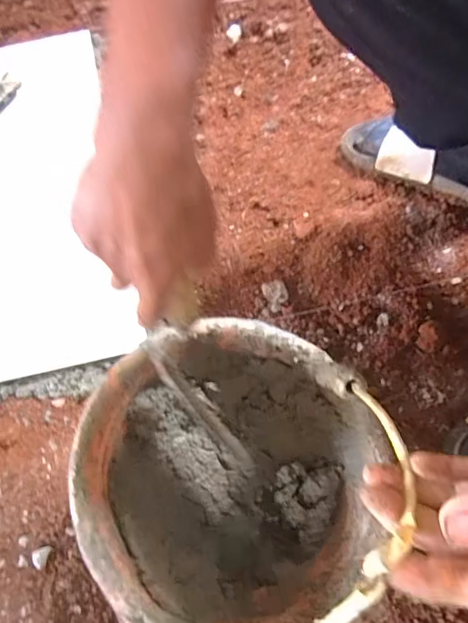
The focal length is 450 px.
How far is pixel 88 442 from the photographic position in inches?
15.47

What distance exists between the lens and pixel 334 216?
2.318 feet

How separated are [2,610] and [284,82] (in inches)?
35.16

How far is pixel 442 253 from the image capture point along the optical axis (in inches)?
27.22

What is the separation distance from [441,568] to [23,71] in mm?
871

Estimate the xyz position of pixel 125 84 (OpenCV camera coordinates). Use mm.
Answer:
(-48, -101, 194)

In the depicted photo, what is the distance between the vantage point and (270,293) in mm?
652

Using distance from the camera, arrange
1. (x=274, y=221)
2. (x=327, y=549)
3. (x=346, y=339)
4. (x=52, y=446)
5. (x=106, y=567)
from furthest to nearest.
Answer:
(x=274, y=221) > (x=346, y=339) > (x=52, y=446) > (x=327, y=549) > (x=106, y=567)

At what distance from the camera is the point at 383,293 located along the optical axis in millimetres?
654

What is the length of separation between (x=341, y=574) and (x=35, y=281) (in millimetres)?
535

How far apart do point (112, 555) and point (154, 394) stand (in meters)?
0.150

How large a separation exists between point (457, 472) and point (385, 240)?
482 millimetres

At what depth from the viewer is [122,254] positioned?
0.827 ft

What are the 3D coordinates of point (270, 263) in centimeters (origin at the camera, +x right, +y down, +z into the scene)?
(5.3, -7.2, 67.8)

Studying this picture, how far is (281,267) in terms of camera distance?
676mm

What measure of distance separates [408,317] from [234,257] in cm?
25.7

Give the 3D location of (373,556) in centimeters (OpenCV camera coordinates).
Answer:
(6.2, 11.1, 21.3)

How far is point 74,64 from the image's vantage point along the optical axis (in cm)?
75.7

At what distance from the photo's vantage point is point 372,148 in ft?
2.310

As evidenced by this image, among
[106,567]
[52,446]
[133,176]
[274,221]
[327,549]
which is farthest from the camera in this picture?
[274,221]

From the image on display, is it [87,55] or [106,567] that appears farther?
[87,55]

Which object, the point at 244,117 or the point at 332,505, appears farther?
the point at 244,117
